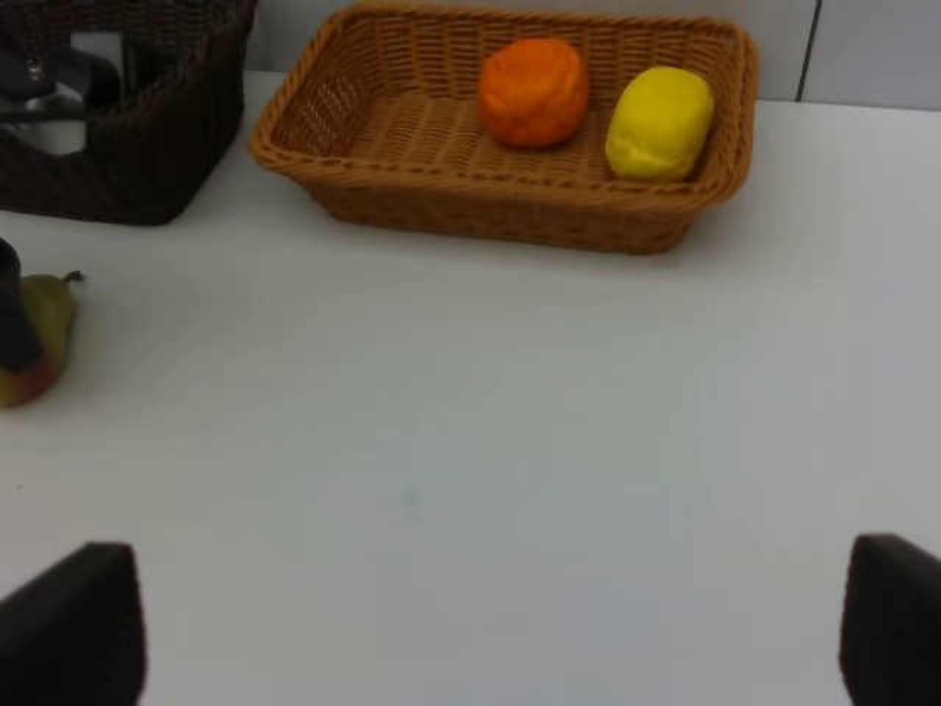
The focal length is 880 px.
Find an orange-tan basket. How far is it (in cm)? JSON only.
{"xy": [485, 221], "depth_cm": 54.4}
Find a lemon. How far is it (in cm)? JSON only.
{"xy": [660, 121], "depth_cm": 52.5}
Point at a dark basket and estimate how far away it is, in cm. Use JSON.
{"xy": [140, 163], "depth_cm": 54.6}
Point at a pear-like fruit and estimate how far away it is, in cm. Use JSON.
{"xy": [37, 346], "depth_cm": 47.5}
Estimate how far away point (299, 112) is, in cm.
57.9
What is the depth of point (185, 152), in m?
0.58
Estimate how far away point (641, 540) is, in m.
0.42
